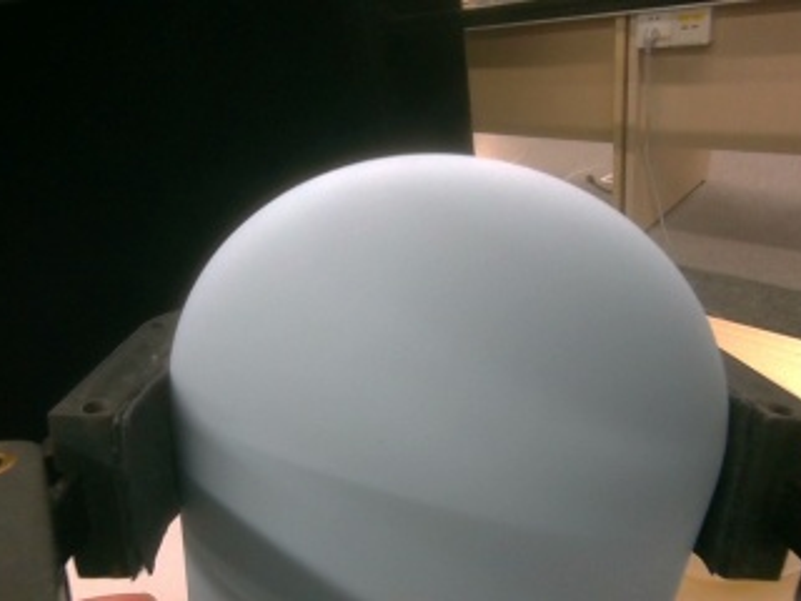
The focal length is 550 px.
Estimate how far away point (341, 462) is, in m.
0.069
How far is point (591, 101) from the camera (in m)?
1.611
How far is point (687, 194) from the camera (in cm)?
191.0
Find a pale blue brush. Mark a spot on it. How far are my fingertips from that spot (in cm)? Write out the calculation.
Where the fingertips would meet: pixel (400, 332), depth ≈ 11.2 cm
Pale blue brush: pixel (446, 389), depth ≈ 6.7 cm
Forward = object depth - fingertip depth = 6.7 - 11.2 = -4.5 cm
Right of the fingertips ≈ 0.2 cm
Down from the fingertips ≈ 0.4 cm
Straight-line distance = √(forward² + right² + down²) = √((-4.5)² + 0.2² + 0.4²) = 4.5 cm
